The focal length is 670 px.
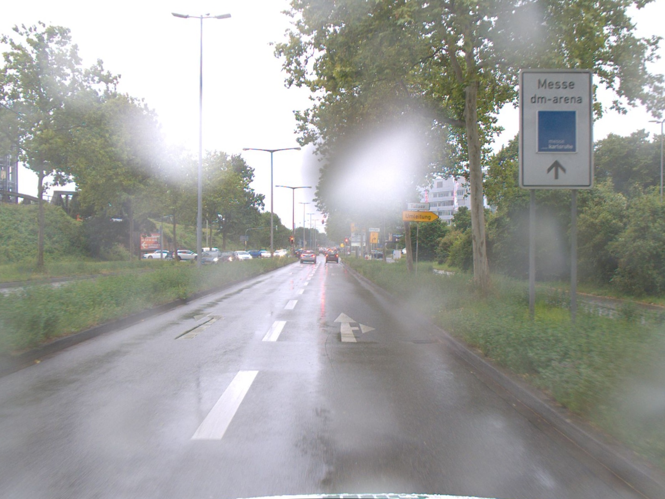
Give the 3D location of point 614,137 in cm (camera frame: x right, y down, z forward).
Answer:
(395, -150, 934)

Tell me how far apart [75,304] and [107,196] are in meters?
34.8

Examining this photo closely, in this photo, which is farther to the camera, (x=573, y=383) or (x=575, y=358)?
(x=575, y=358)

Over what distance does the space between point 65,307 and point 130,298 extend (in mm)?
4025

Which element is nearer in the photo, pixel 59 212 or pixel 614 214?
pixel 614 214

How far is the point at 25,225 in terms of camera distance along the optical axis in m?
64.9

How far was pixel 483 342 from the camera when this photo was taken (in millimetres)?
9586

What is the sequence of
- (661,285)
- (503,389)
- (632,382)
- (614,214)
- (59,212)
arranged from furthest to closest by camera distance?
(59,212)
(614,214)
(661,285)
(503,389)
(632,382)

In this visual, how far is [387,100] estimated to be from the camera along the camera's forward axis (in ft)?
63.1

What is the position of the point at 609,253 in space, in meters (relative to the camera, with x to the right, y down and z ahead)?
(10.63, 0.15, 25.61)

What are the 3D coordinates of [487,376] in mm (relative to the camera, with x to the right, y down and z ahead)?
(1945, 1515, 8388)

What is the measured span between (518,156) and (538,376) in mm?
3791

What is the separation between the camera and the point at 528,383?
287 inches

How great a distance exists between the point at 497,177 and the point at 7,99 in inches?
1073

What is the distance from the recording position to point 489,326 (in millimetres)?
9058

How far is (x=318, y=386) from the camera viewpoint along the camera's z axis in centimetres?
768

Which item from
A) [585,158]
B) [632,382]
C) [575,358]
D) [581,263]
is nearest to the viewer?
[632,382]

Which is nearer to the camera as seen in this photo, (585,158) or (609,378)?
(609,378)

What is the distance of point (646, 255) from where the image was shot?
69.9ft

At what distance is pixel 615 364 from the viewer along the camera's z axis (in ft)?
19.0

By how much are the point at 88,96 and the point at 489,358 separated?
1022 inches

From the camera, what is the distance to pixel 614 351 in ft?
21.0

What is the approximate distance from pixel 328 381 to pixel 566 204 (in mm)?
26115
